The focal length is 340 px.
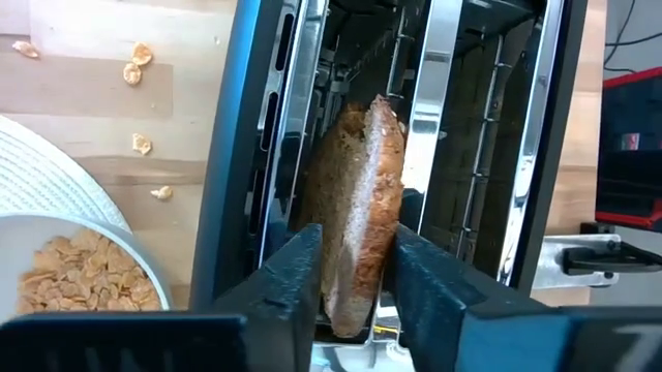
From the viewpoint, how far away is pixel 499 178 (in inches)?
5.16

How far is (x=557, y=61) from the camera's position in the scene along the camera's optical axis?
0.416ft

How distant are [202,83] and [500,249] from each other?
0.24 metres

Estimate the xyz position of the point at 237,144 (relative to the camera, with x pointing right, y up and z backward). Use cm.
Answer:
(-3.0, 1.4, -11.1)

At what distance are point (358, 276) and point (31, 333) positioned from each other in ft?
0.25

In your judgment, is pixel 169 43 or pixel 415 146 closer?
pixel 415 146

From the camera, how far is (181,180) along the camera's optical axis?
271 millimetres

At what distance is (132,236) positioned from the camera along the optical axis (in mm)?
264

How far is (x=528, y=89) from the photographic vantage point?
125mm

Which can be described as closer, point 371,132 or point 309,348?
point 309,348

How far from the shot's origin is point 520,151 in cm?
12.5

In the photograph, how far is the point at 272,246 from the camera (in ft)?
0.37

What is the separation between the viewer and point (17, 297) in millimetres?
239

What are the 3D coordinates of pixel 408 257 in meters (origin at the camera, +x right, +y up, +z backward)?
(0.019, -0.017, -0.083)

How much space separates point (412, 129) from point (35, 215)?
21.7 cm

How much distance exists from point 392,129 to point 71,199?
266mm

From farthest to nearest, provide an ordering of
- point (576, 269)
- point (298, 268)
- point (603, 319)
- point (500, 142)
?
1. point (576, 269)
2. point (500, 142)
3. point (298, 268)
4. point (603, 319)

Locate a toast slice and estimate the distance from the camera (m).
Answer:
(364, 196), 0.099 m
